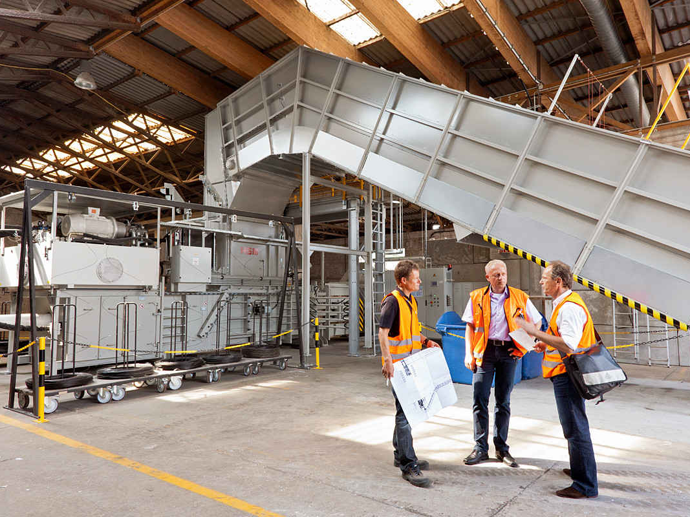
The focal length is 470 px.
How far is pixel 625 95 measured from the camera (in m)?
12.2

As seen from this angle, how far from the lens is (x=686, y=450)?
212 inches

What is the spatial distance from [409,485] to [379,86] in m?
8.65

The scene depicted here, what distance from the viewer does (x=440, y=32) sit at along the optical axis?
11955mm

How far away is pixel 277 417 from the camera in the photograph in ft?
22.4

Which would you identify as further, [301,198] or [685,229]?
[301,198]

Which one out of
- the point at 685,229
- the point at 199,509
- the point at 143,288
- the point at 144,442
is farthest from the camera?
the point at 143,288

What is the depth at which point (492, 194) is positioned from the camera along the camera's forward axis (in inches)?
346

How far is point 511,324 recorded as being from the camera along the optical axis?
4645 mm

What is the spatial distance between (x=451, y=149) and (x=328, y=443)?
6289 millimetres

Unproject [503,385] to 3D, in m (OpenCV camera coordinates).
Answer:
(1.62, 1.30, 4.77)

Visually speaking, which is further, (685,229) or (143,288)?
(143,288)

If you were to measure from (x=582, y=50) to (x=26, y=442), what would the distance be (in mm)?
14325

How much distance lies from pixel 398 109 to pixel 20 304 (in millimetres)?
7876

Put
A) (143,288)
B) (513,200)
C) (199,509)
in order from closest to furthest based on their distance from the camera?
(199,509) < (513,200) < (143,288)

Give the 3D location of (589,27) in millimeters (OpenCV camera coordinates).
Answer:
(5899, -5576, 11291)

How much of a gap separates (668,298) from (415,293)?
1026 cm

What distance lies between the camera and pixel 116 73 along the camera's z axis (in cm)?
1488

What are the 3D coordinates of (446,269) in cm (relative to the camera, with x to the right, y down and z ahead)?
(371, 41, 1712)

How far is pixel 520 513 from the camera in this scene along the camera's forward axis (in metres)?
3.66

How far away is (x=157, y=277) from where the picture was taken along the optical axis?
10111 millimetres

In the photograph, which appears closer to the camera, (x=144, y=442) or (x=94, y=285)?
(x=144, y=442)

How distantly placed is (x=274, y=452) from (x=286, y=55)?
10.1m
